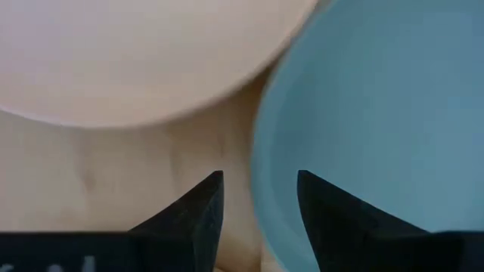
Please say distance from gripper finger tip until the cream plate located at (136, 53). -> The cream plate located at (136, 53) is 7.6 centimetres away.
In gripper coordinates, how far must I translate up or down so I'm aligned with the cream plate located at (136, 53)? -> The TCP, moving up or down in the end effector's frame to center on the cream plate located at (136, 53), needs to go 5.2 centimetres up.
